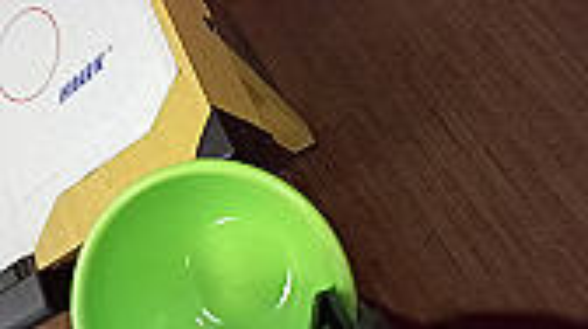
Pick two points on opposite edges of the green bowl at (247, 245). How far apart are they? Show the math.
Actual size ≈ 13.7 cm
Edge pixels: (85, 245), (337, 245)
Apparent size = 337 - 85 = 252 px
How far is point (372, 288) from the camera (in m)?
0.980
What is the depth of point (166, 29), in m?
0.306
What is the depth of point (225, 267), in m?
0.200
